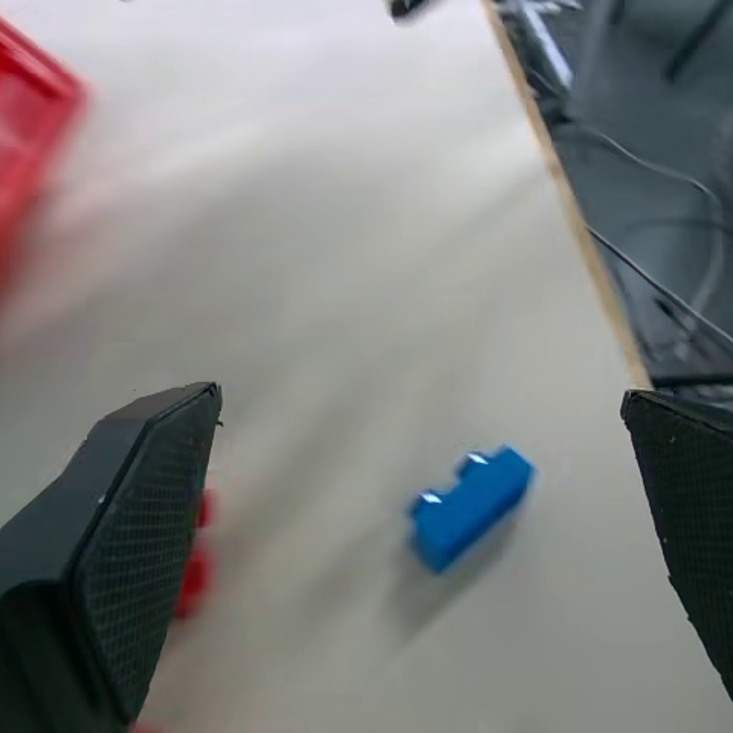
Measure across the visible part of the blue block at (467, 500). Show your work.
Physical span ≈ 3.7 cm
Edges: (413, 551), (519, 453)
Span in the image = √((519 − 413)² + (551 − 453)²) = 144 px
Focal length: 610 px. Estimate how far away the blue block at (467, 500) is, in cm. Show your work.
Distance = focal length × physical span / span in the image = 610 × 3.7 / 144 = 15.7 cm
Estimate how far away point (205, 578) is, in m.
0.15
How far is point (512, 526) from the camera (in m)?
0.16
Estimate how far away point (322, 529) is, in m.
0.16
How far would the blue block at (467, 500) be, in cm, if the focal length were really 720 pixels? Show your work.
Distance = focal length × physical span / span in the image = 720 × 3.7 / 144 = 18.5 cm
